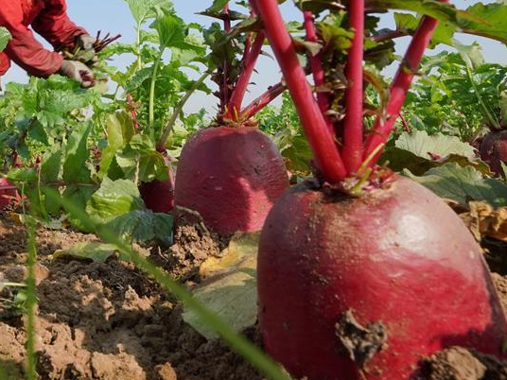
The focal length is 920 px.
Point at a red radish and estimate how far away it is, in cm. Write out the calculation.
Position in the image: (371, 286)
Opposite edges: (257, 275), (496, 296)
Size in the image = √((496 - 257)² + (296 - 275)²) = 240 px
Physical size ≈ 11.0 cm
Depth = focal length × physical size / size in the image = 920 × 11.0 / 240 = 42.2 cm
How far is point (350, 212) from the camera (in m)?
0.427
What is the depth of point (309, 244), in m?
0.425
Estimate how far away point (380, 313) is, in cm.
41.6
